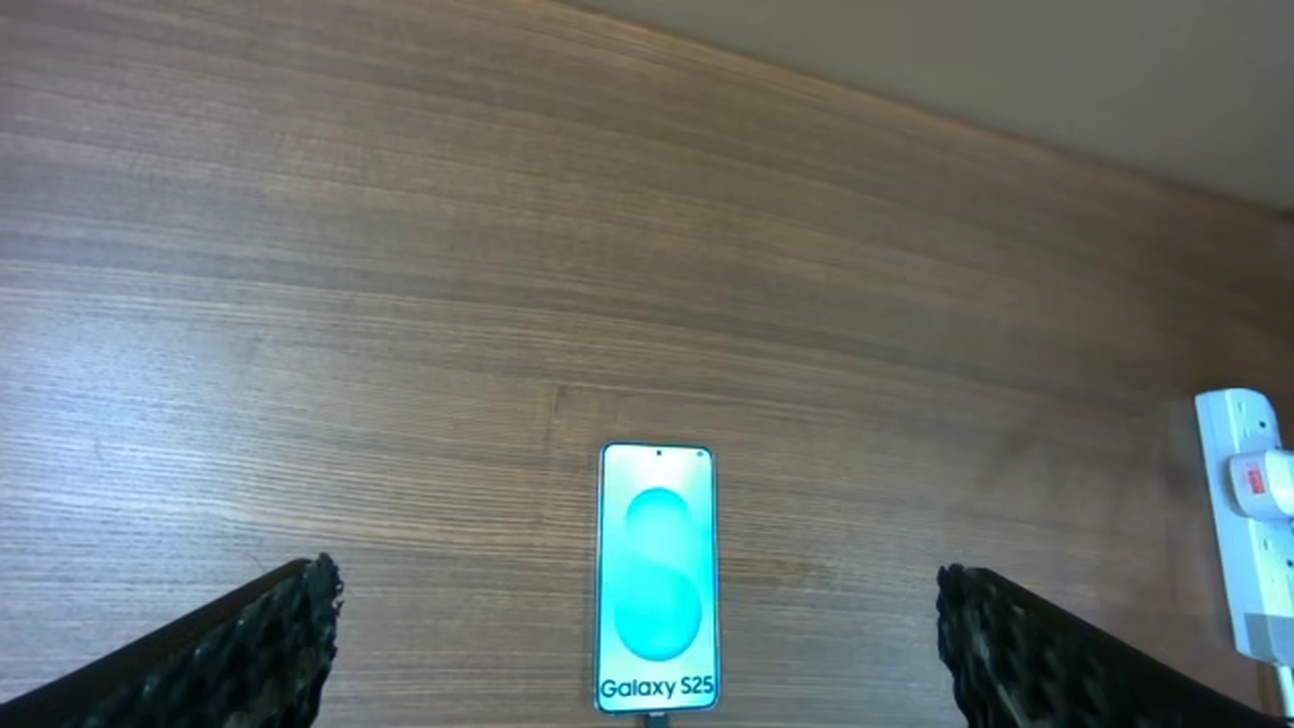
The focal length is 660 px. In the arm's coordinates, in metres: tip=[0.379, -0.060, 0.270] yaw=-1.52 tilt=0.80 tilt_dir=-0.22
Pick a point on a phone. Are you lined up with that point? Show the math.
Phone: at (658, 514)
Spot straight below the gripper: (502, 579)
Error right in the picture ≈ 0.085 m
Error up in the picture ≈ 0.038 m
Picture right, in the arm's axes = (cos(yaw), sin(yaw)) = (cos(-1.52), sin(-1.52)) = (0.051, -0.999)
Picture up, in the arm's axes = (-sin(yaw), cos(yaw)) = (0.999, 0.051)
Move = error right × picture right + error up × picture up = 0.085 × (0.051, -0.999) + 0.038 × (0.999, 0.051) = (0.042, -0.083) m
Goal = tip + move = (0.379, -0.060) + (0.042, -0.083) = (0.421, -0.143) m
Distance to move = √(0.042² + (-0.083)²) = 0.093 m
Lined up (within 0.02 m)? 0.093 ≥ 0.02, so no
